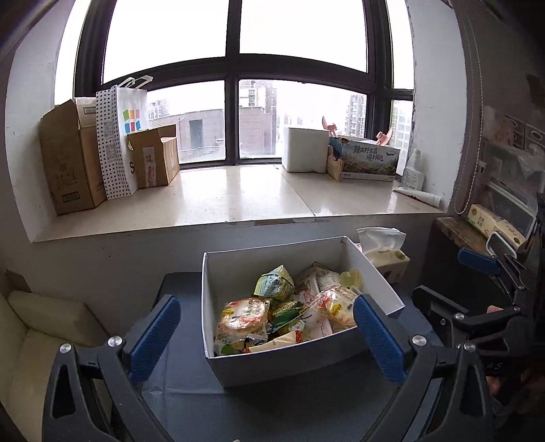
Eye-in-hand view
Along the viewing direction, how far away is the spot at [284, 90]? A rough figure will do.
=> 79 cm
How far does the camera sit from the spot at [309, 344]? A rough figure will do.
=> 22 cm
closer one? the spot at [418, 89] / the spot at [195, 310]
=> the spot at [195, 310]
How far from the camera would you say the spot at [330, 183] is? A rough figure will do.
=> 70 cm
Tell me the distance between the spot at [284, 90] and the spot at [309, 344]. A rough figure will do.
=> 98 cm
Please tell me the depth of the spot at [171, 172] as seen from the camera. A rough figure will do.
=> 72 cm
